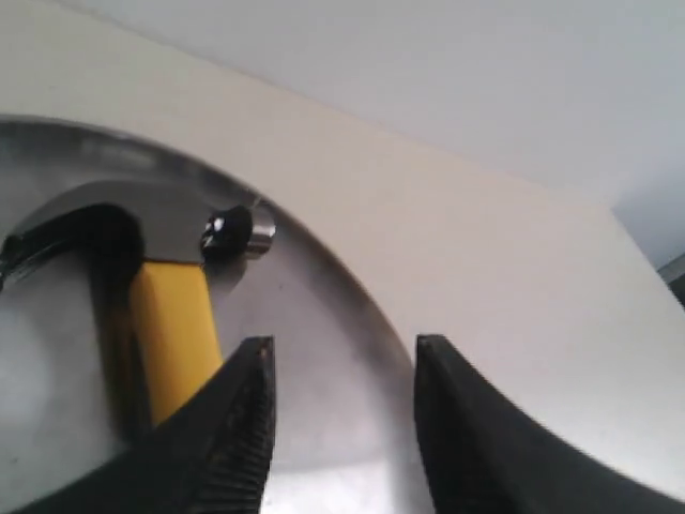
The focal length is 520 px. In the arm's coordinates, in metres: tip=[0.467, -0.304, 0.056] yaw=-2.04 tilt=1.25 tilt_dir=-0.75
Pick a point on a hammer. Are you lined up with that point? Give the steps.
Hammer: pixel (148, 238)
Where the gripper would land, going straight down: (171, 485)
Offset right in the picture ≈ -0.037 m
Offset up in the picture ≈ 0.072 m
Picture right, in the arm's axes = (cos(yaw), sin(yaw)) = (cos(-2.04), sin(-2.04)) = (-0.452, -0.892)
Picture up, in the arm's axes = (-sin(yaw), cos(yaw)) = (0.892, -0.452)
Move = offset right · picture right + offset up · picture up = -0.037 · (-0.452, -0.892) + 0.072 · (0.892, -0.452) = (0.081, 0.000) m
New position = tip + move = (0.467, -0.304) + (0.081, 0.000) = (0.548, -0.304) m
Distance to move = √(0.081² + 0.000²) = 0.081 m
Lined up (within 0.02 m)? 0.081 ≥ 0.02, so no
